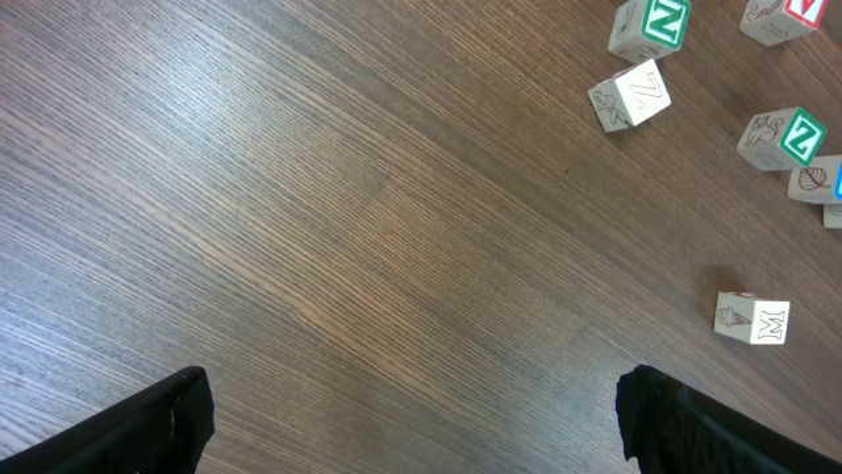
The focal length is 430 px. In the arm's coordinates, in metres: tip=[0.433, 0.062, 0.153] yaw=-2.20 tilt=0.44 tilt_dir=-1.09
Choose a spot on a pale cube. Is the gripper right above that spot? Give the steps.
Pale cube: at (753, 316)
Going straight down, the gripper lands at: (363, 276)
Gap right in the picture ≈ 0.258 m
Gap up in the picture ≈ -0.028 m
Picture right, in the arm's axes = (cos(yaw), sin(yaw)) = (cos(-2.20), sin(-2.20)) = (-0.589, -0.808)
Picture up, in the arm's axes = (-sin(yaw), cos(yaw)) = (0.808, -0.589)
Move = gap right × picture right + gap up × picture up = 0.258 × (-0.589, -0.808) + (-0.028) × (0.808, -0.589) = (-0.175, -0.192) m
New position = tip + move = (0.433, 0.062) + (-0.175, -0.192) = (0.258, -0.130) m
Distance to move = √((-0.175)² + (-0.192)²) = 0.260 m
Lined up (within 0.02 m)? 0.260 ≥ 0.02, so no
